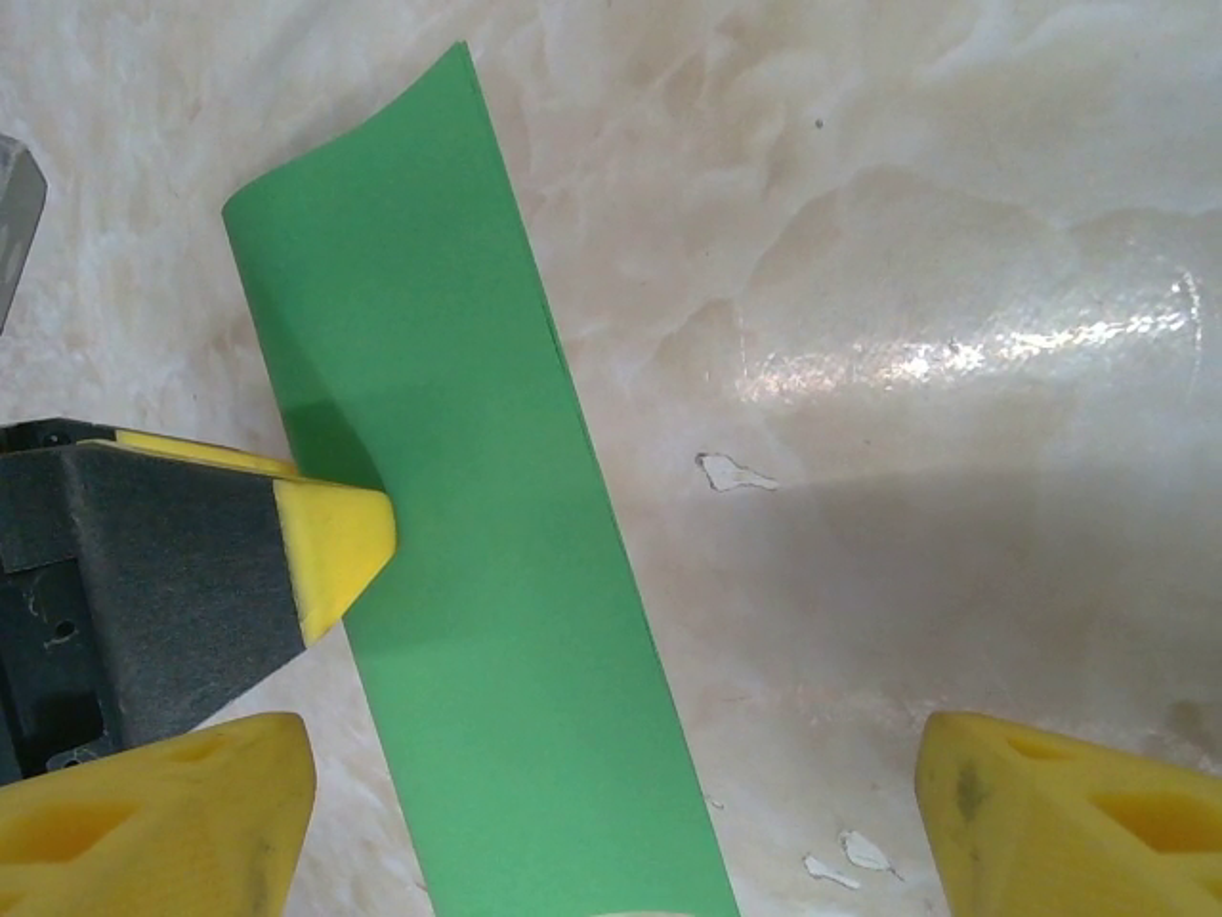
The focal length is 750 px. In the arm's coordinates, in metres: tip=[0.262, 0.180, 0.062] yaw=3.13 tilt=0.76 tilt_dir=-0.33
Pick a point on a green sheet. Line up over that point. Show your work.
Green sheet: at (520, 698)
Where the gripper would land: (814, 616)
Gap right in the image ≈ -0.077 m
Gap up in the image ≈ -0.045 m
Image right, in the arm's axes = (cos(yaw), sin(yaw)) = (cos(3.13), sin(3.13)) = (-1.000, 0.012)
Image up, in the arm's axes = (-sin(yaw), cos(yaw)) = (-0.012, -1.000)
Move = gap right × image right + gap up × image up = -0.077 × (-1.000, 0.012) + (-0.045) × (-0.012, -1.000) = (0.078, 0.044) m
Target = tip + move = (0.262, 0.180) + (0.078, 0.044) = (0.340, 0.224) m
Distance to move = √(0.078² + 0.044²) = 0.090 m
Lined up to begin with (within 0.02 m)? 0.090 ≥ 0.02, so no
